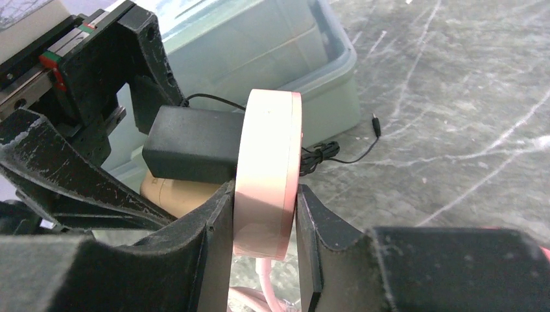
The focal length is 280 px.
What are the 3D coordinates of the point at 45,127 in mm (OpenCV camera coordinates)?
(-98, -11, 116)

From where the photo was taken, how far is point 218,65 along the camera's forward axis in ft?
0.89

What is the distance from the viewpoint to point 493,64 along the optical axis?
322 millimetres

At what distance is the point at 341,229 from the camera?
0.288 feet

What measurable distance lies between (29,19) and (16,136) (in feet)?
0.18

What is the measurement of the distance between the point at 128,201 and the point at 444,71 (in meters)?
0.37

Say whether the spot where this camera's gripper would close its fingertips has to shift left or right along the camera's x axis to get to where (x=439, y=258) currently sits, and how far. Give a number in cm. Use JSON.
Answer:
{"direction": "right", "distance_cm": 2.4}

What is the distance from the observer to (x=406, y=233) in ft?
0.11

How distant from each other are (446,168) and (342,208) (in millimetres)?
114

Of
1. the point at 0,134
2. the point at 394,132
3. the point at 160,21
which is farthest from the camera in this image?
the point at 394,132

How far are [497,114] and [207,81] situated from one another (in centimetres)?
30.2

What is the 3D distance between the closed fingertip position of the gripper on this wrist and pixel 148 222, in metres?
0.08

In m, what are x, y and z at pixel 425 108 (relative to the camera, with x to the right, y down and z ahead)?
(0.173, -0.055, 0.333)

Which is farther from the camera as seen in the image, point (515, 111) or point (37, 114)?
point (515, 111)

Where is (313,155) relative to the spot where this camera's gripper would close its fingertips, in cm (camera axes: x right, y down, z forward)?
(4.8, -1.7, 21.0)

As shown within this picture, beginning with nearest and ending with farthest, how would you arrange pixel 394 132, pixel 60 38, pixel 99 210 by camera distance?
1. pixel 60 38
2. pixel 99 210
3. pixel 394 132

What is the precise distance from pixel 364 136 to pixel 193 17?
23.0cm

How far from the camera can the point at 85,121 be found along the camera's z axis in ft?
0.54

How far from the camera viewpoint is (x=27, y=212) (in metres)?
0.40

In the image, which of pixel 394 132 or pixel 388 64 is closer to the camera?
pixel 394 132

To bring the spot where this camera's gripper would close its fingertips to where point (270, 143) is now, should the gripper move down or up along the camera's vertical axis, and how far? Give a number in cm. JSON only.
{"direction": "up", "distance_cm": 2.3}

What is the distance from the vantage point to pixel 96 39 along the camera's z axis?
141 mm

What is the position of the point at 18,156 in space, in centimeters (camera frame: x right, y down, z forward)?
(-10.2, 0.1, 10.8)

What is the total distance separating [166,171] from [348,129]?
0.26 meters

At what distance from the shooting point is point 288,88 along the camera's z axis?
0.28m

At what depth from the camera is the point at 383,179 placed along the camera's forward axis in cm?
31.0

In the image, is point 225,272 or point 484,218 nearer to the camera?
point 225,272
